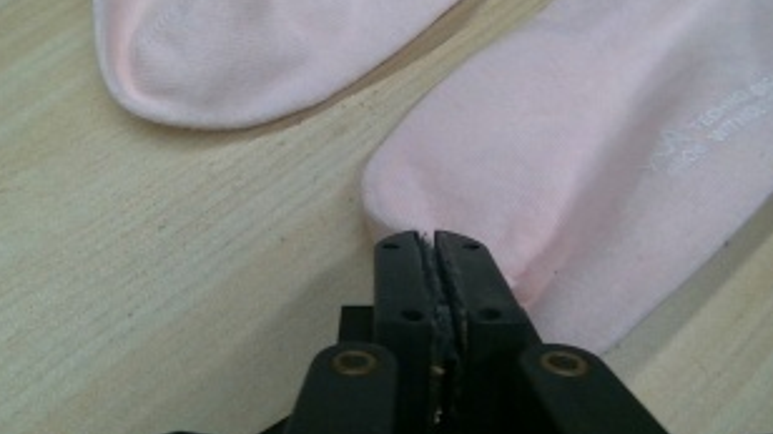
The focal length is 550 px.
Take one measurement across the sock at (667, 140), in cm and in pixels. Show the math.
True span ≈ 7.0 cm
Endpoints: (552, 5), (739, 224)
Span in the image = √((739 - 552)² + (224 - 5)²) = 288 px
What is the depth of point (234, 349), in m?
0.110
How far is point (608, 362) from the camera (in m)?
0.117
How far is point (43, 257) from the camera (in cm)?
11.1
